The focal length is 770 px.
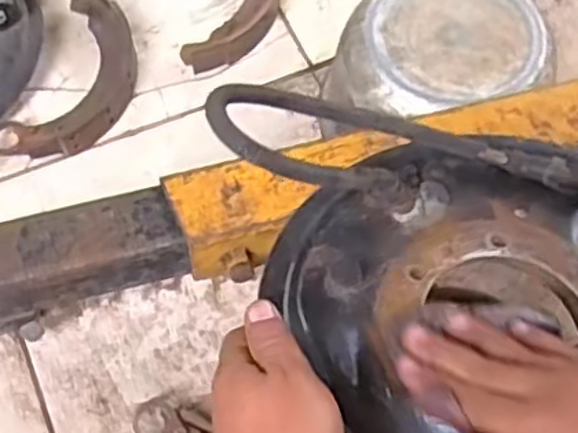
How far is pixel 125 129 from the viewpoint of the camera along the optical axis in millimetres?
866

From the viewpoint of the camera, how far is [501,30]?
2.562 ft

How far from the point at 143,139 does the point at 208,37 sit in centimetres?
13.9

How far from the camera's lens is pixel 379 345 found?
0.435m

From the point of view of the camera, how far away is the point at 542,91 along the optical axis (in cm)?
69.6

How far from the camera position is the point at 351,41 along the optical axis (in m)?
0.786

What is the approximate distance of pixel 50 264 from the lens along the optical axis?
60.7 cm

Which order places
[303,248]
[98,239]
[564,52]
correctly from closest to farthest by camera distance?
1. [303,248]
2. [98,239]
3. [564,52]

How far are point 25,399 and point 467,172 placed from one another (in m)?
0.465

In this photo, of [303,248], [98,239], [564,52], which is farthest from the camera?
[564,52]

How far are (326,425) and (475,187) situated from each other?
0.662 ft

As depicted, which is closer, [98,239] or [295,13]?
[98,239]

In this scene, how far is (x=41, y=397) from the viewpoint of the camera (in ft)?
2.339

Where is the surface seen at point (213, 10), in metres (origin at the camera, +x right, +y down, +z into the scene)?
(-0.092, -0.243, 0.947)

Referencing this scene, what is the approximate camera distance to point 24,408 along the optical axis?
0.708 meters

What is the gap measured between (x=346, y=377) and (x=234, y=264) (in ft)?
0.752

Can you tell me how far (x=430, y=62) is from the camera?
76.3 cm

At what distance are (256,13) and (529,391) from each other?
0.639 metres

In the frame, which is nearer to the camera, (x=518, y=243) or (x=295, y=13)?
(x=518, y=243)

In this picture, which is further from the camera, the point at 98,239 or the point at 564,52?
the point at 564,52

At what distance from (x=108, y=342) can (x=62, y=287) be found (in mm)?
138

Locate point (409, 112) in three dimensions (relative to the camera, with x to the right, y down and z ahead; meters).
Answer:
(0.110, -0.095, 0.751)

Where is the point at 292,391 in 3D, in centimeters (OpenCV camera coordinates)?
(0.2, 8.6, 37.4)
